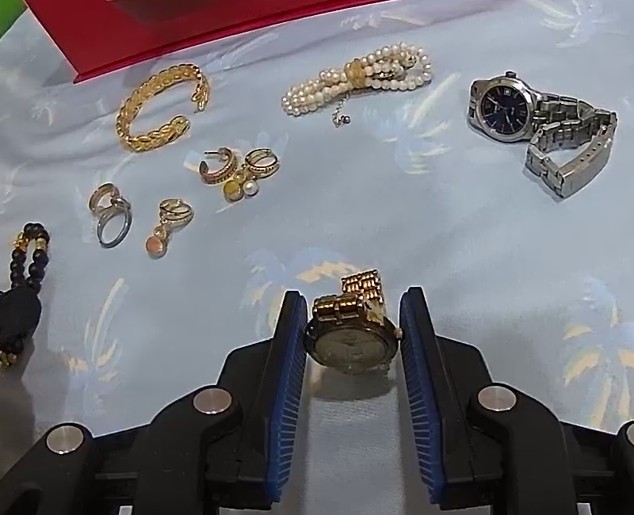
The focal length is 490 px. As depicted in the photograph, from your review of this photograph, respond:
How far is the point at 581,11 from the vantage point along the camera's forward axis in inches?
7.34

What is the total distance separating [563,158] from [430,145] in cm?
5.0

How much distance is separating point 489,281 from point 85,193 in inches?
8.09

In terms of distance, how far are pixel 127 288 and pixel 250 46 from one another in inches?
6.10

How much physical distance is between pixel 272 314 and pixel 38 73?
0.374 metres

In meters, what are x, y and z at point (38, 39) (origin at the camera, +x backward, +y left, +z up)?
(-0.440, 0.314, 0.225)

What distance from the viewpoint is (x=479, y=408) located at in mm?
73

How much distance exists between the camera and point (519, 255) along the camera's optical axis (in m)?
0.144

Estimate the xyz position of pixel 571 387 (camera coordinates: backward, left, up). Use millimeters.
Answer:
(-118, -68, -38)

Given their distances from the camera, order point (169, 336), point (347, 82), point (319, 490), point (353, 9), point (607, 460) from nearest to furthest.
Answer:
point (607, 460)
point (319, 490)
point (169, 336)
point (347, 82)
point (353, 9)

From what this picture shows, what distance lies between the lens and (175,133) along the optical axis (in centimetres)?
23.8

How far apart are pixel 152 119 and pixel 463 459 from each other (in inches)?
9.64

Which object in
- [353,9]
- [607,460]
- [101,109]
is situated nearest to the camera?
[607,460]

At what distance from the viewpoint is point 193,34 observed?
0.946 feet

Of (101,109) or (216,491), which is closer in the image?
(216,491)

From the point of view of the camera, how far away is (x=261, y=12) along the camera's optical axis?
26.7 centimetres

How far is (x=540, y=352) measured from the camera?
0.126 m

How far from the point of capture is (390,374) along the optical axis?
139 mm

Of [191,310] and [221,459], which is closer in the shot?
[221,459]

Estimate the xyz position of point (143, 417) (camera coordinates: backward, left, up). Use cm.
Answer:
(-16.0, 6.1, -5.8)

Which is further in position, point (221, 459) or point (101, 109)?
point (101, 109)

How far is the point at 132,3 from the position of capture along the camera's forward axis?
232mm

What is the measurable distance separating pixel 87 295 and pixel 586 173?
0.204m
